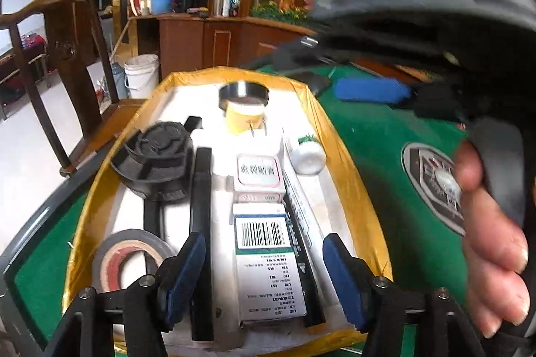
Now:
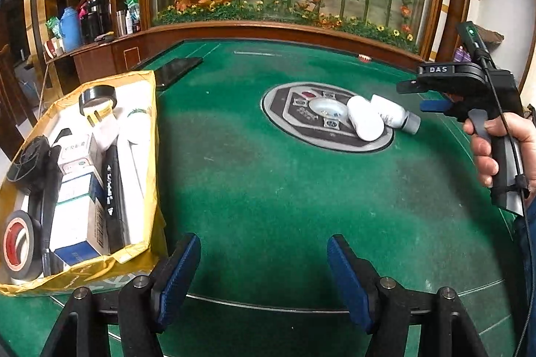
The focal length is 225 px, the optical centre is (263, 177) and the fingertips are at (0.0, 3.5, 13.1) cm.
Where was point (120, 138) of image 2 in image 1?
[287, 163]
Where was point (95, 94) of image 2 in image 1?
[246, 92]
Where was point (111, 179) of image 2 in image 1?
[292, 220]
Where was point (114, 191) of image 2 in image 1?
[300, 239]
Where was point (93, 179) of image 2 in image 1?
[289, 225]
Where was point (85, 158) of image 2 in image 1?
[277, 193]
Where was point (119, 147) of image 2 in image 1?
[288, 175]
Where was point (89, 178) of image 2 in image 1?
[284, 224]
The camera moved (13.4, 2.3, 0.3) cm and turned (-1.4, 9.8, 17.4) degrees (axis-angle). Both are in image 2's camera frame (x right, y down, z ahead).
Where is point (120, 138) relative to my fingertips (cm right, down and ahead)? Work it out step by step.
Same point in image 1: (287, 163)
Lens distortion: too large to triangulate
Depth by eye ≈ 20.4 cm
Right of the camera ≈ -15.4 cm
Down from the camera ≈ -4.2 cm
From the fingertips = (right, down, depth) - fingertips = (-15.4, -4.2, 20.4) - (0.0, 3.5, 13.1) = (-15.4, -7.7, 7.3) cm
Would closing now pinch that exact spot? no
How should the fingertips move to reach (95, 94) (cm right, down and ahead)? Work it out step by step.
Same point in image 1: (246, 92)
Lens distortion: too large to triangulate
Depth by eye ≈ 21.2 cm
Right of the camera ≈ -21.3 cm
Down from the camera ≈ -10.5 cm
From the fingertips = (right, down, depth) - fingertips = (-21.3, -10.5, 21.2) - (0.0, 3.5, 13.1) = (-21.3, -14.0, 8.1) cm
Would closing now pinch that exact spot? no
